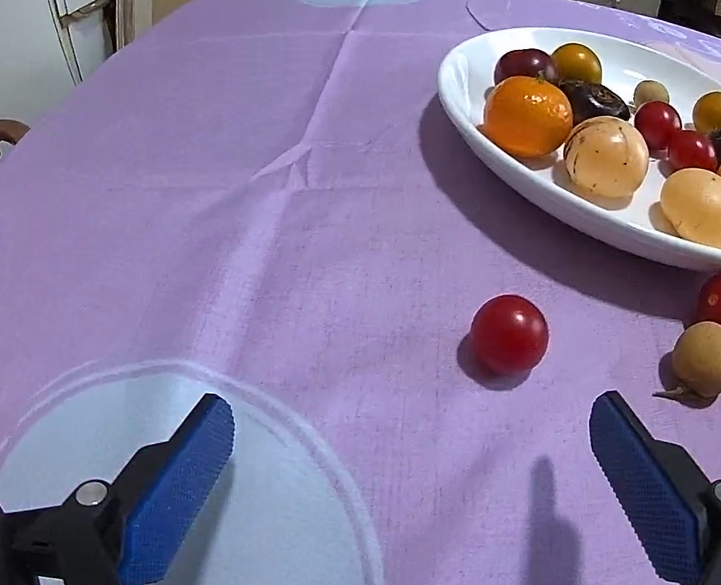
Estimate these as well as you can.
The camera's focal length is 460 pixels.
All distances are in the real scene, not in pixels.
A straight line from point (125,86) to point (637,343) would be 427 mm long.
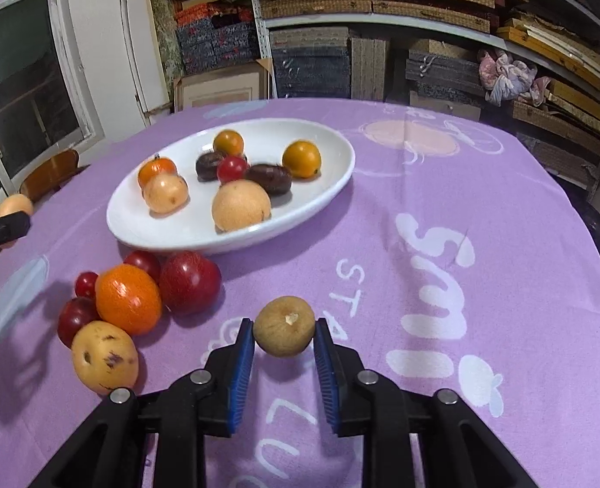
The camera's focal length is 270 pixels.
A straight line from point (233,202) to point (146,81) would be 1591 mm long.
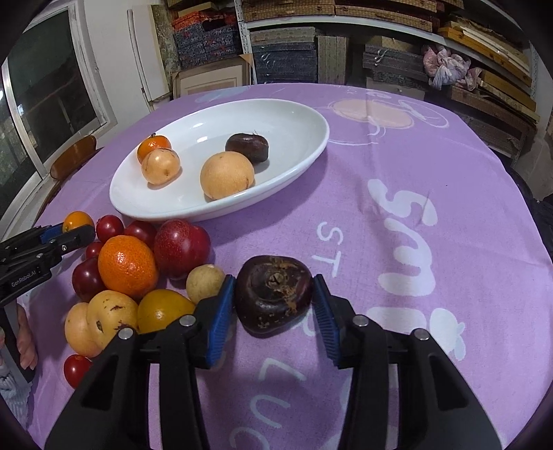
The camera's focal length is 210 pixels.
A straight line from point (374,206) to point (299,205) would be 65 mm long.
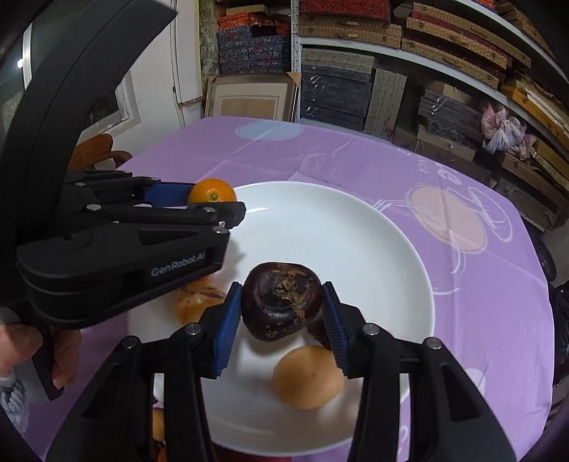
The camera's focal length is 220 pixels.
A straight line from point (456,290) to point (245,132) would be 509 mm long.
